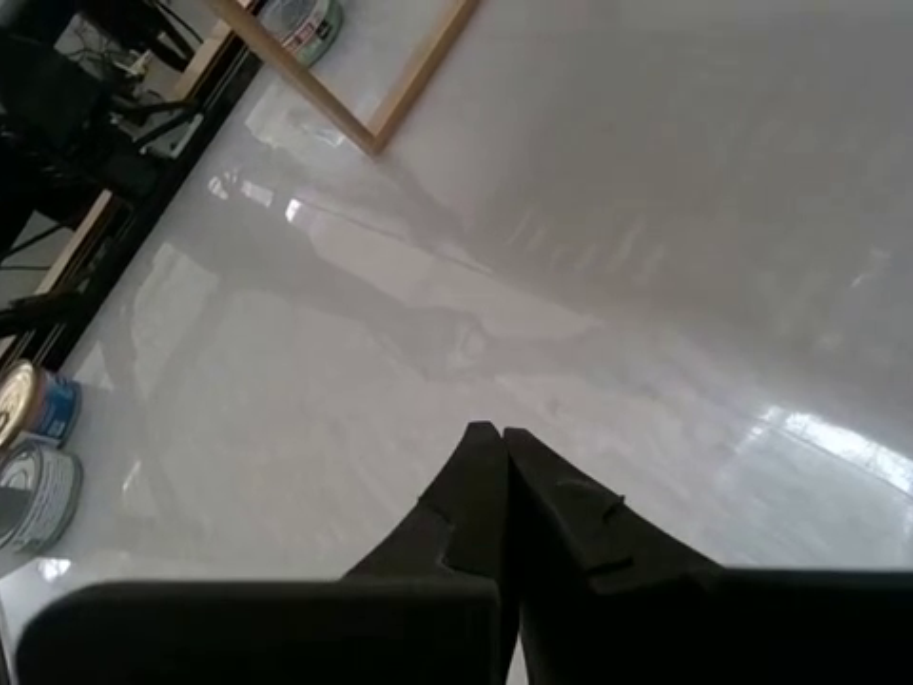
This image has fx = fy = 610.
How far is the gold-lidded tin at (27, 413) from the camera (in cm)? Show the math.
True size ≈ 6.6 cm
Edge pixels: (14, 446), (46, 371)
Size in pixels = sqrt((46 - 14)^2 + (446 - 371)^2) = 82 px
Depth = focal length * true size / size in pixels = 610 * 6.6 / 82 = 49.1 cm
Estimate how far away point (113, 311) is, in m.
0.581
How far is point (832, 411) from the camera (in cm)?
22.2
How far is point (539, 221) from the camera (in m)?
0.334
